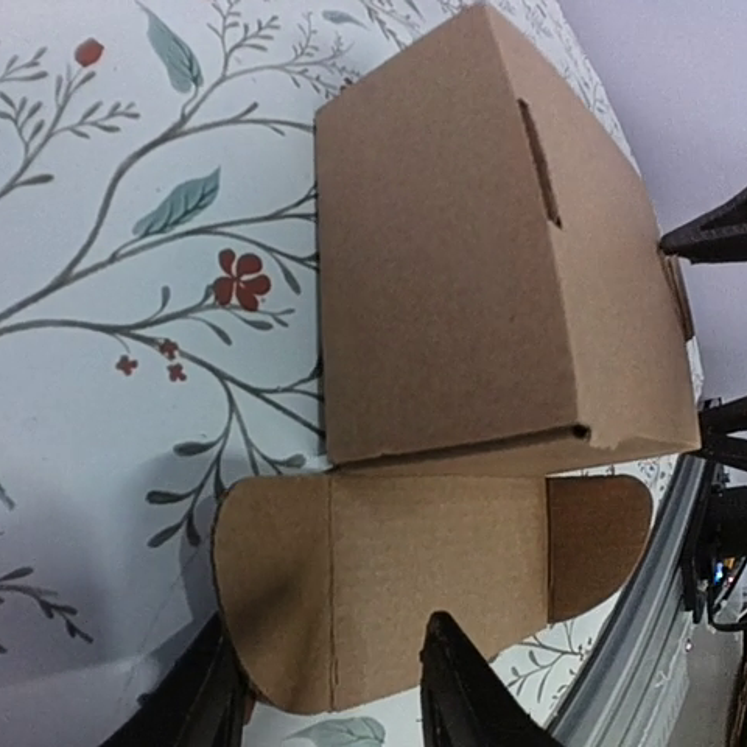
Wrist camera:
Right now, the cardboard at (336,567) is 2.0 cm from the gripper tips.
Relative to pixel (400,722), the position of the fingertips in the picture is higher.
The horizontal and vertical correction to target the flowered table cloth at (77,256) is 4.9 cm left and 6.7 cm up.
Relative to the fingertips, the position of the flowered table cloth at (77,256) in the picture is higher.
